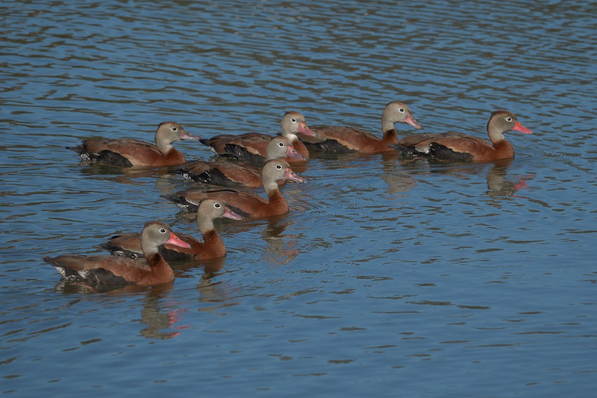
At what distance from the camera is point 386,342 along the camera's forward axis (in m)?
8.91

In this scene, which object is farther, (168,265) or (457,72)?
(457,72)

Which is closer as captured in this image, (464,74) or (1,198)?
(1,198)

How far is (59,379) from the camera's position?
8023mm

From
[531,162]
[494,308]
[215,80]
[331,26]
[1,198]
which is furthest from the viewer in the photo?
[331,26]

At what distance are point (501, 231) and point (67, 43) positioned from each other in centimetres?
1395

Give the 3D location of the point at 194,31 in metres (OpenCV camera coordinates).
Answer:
(-2.75, -4.43, 24.56)

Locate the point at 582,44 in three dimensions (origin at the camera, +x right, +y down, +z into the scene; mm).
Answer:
(7352, -4002, 24125)

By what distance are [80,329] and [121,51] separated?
14445 millimetres

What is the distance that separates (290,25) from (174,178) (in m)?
11.2

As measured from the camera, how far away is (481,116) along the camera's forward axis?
19172 millimetres

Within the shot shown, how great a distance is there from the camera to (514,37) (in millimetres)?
24844

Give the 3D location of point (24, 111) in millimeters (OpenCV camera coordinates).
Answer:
(-5312, -1693, 18062)

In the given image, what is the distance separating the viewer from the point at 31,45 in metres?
22.5

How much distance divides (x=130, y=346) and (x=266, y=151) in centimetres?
771

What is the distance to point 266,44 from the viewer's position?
23.5 m

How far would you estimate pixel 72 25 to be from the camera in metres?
24.3

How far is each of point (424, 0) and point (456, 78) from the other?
25.9 ft

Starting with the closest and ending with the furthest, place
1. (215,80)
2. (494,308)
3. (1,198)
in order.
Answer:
(494,308) < (1,198) < (215,80)

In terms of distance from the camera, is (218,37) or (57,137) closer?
(57,137)

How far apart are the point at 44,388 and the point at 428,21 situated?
800 inches

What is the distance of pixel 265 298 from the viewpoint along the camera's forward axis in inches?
394

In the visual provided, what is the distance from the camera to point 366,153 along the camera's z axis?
1756 centimetres
